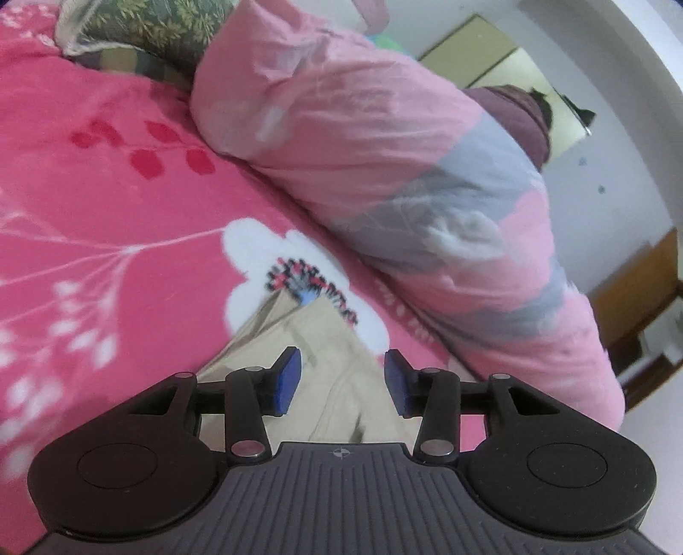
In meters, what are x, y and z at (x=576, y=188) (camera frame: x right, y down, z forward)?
(1.706, -0.685, 1.801)

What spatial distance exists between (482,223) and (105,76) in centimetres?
50.5

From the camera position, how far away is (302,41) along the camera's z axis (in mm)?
278

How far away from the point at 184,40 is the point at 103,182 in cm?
26.5

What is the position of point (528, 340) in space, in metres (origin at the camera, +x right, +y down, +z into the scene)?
(0.299, 0.094, 0.449)

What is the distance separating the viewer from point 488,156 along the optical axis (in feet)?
1.153

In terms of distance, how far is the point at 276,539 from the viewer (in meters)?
0.038

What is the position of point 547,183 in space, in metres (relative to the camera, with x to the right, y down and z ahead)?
(1.456, -0.699, 1.863)

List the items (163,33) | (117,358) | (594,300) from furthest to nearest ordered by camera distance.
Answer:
(594,300) > (163,33) > (117,358)

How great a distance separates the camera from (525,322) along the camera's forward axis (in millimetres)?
435

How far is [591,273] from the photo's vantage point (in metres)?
1.881

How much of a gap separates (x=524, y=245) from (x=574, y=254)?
2.097 m

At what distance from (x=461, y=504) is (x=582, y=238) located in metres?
2.555

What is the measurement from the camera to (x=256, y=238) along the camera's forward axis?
336mm

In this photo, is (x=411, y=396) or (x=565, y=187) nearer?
(x=411, y=396)

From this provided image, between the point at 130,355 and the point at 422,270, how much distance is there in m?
0.359

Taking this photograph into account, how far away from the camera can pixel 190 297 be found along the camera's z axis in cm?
22.8

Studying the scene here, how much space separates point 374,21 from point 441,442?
4.328 feet

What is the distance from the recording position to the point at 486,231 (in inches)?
14.76

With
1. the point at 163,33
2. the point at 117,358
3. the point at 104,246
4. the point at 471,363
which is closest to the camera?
the point at 117,358

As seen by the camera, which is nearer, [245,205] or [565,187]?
[245,205]

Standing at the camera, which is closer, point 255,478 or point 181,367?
point 255,478

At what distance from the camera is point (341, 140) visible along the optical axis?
0.336m
